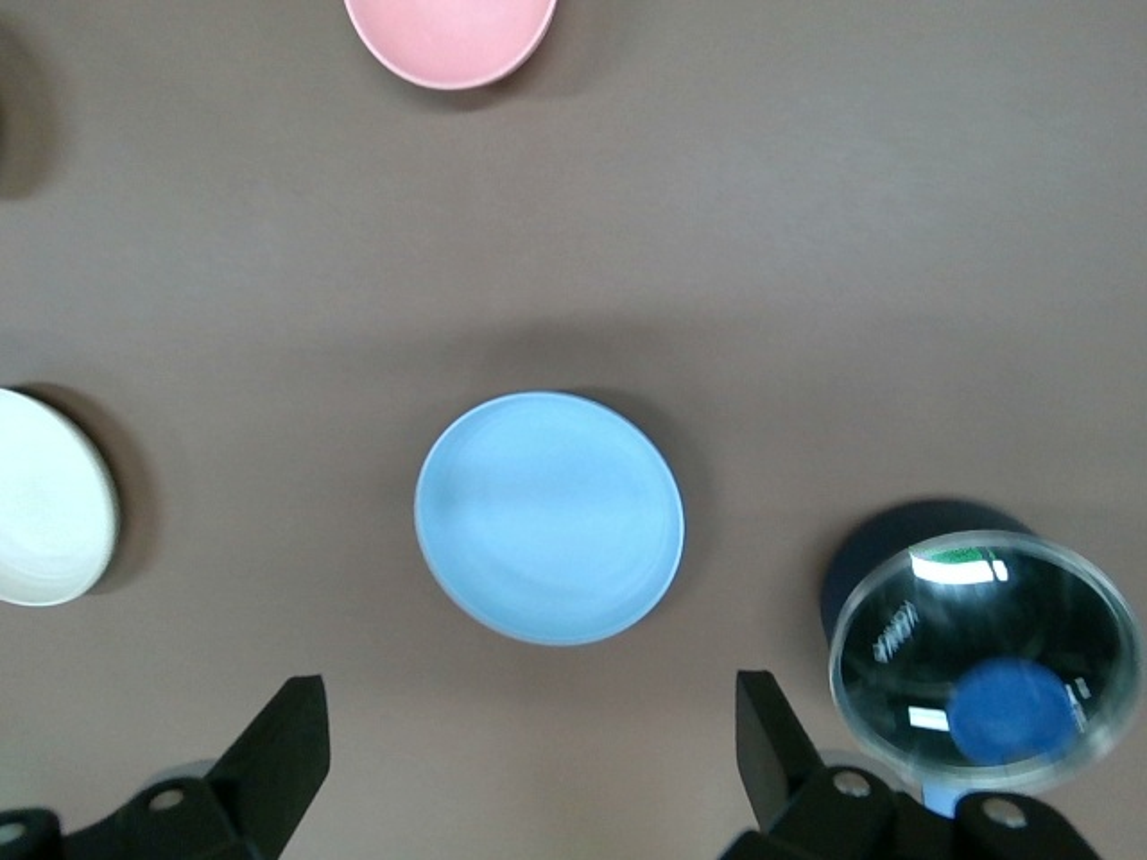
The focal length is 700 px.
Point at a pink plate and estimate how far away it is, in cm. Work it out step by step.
Location: (436, 43)
Edges: (366, 44), (536, 44)
Size in the image = 536 − 366 = 170 px
Real size ≈ 10.5 cm
Depth = focal length × real size ÷ size in the image = 700 × 10.5 ÷ 170 = 43.2 cm
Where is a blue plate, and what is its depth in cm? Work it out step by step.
Location: (547, 506)
Edges: (416, 518), (683, 518)
Size in the image = 683 − 416 = 267 px
Real size ≈ 19.5 cm
Depth = focal length × real size ÷ size in the image = 700 × 19.5 ÷ 267 = 51.1 cm
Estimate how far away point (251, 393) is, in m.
0.534
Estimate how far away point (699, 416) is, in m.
0.480
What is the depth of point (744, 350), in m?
0.464
